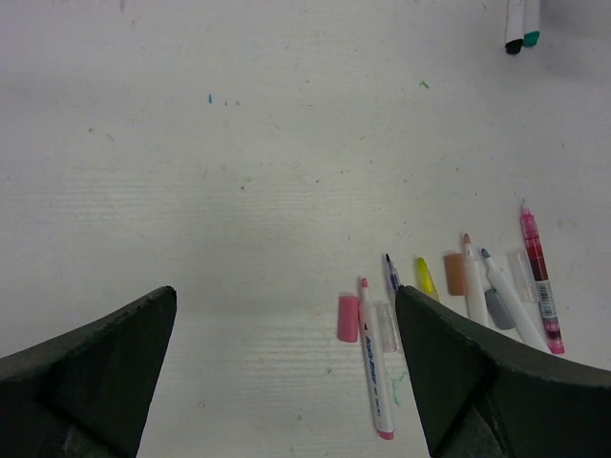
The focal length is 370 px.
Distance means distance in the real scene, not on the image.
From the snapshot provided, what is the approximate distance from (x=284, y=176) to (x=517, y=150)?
0.190 m

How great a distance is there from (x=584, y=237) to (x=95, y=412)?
1.160ft

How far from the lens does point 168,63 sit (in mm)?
246

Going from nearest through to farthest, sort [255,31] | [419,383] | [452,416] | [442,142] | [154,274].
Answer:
1. [452,416]
2. [419,383]
3. [154,274]
4. [255,31]
5. [442,142]

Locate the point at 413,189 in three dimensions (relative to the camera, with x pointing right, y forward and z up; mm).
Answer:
(76, 276, 32)

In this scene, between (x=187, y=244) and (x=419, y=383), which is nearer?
(x=419, y=383)

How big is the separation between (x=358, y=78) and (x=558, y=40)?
0.603ft

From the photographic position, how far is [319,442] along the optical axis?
25.1cm

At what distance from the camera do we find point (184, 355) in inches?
9.36

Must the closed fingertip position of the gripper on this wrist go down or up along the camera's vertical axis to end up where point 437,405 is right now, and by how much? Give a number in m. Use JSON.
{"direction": "down", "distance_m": 0.025}

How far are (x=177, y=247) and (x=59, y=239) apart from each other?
0.070m

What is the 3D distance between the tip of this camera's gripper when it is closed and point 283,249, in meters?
0.107

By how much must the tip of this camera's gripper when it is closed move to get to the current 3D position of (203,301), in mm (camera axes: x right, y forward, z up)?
(-62, 94, -21)

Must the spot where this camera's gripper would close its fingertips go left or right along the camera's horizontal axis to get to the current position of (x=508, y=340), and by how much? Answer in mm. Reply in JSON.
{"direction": "right", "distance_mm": 58}

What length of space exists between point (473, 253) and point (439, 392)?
7.81 inches

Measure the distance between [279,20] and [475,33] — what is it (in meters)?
0.158

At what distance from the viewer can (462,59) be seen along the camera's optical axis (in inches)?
11.43

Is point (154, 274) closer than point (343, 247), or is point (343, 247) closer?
point (154, 274)

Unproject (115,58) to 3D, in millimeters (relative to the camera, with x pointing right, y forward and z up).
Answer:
(-127, 240, 113)

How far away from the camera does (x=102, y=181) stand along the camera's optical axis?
0.234 meters

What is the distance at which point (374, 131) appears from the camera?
0.272 metres

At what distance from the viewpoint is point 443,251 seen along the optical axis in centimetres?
27.7

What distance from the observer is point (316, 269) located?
0.845ft

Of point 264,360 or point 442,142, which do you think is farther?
point 442,142

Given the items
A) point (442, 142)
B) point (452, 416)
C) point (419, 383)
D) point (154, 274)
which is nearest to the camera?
point (452, 416)

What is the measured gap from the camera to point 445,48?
28.8cm

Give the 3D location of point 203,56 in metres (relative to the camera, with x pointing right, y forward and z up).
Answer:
(-0.073, 0.251, 0.119)
